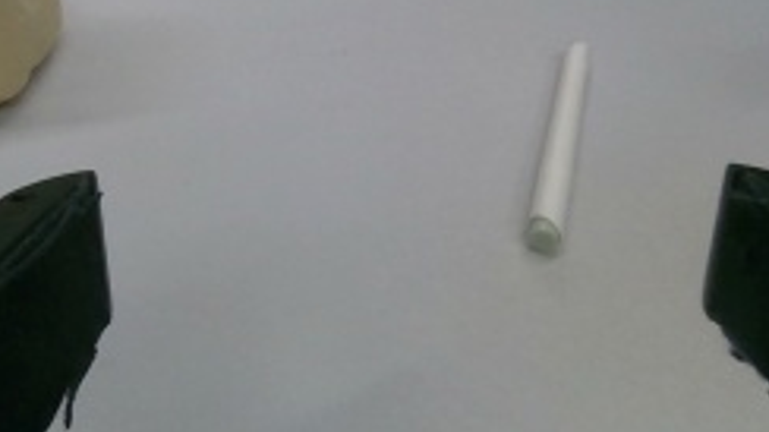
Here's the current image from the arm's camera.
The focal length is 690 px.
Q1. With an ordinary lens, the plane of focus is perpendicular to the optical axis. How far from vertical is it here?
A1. 44°.

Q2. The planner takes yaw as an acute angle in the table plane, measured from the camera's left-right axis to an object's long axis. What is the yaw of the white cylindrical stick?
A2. 73°.

